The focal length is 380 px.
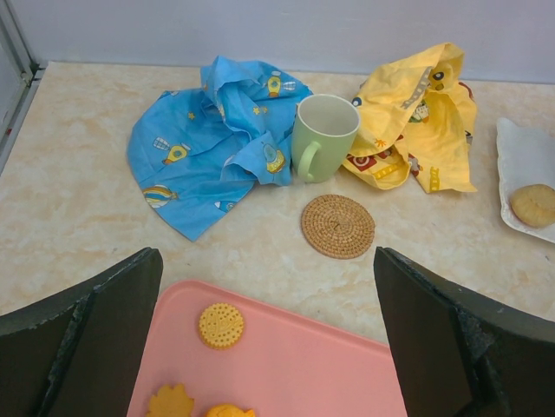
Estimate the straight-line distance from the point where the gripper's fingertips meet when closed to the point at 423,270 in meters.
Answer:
0.060

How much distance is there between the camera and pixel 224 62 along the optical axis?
1.606ft

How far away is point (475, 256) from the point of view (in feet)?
1.647

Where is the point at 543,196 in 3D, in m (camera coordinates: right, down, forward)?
(0.368, -0.016, 0.525)

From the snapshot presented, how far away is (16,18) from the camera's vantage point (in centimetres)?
58.7

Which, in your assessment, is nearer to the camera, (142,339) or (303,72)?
(142,339)

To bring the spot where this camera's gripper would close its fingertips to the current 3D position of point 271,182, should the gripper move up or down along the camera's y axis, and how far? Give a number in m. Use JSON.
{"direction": "up", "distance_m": 0.053}

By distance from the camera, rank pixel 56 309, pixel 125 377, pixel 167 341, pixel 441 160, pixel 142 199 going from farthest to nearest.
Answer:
pixel 441 160, pixel 142 199, pixel 167 341, pixel 125 377, pixel 56 309

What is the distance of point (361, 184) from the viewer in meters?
0.550

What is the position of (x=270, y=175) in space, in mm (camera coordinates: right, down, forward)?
(-10, -42, 479)

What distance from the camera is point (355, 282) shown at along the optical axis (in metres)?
0.455

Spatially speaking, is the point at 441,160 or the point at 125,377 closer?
the point at 125,377

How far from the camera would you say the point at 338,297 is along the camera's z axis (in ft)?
1.446

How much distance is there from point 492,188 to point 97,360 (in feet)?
2.035

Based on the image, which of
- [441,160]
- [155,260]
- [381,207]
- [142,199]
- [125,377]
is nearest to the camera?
[125,377]

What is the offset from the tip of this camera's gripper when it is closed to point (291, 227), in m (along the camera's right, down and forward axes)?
(0.023, 0.005, 0.341)

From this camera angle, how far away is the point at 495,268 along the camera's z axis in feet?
1.619

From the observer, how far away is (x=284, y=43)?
679 mm

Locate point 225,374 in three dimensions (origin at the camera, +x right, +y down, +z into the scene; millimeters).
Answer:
(-52, 165, 370)

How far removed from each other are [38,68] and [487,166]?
2.591ft

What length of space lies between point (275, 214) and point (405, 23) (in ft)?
1.464

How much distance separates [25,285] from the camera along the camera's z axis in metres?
0.397

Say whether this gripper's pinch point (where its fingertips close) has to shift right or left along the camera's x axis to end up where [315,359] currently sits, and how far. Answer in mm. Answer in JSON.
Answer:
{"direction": "right", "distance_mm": 44}

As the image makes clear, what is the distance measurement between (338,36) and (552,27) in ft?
1.344

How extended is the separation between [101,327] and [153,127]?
0.457 metres

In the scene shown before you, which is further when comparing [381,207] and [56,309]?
[381,207]

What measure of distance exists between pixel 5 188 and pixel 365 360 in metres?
0.485
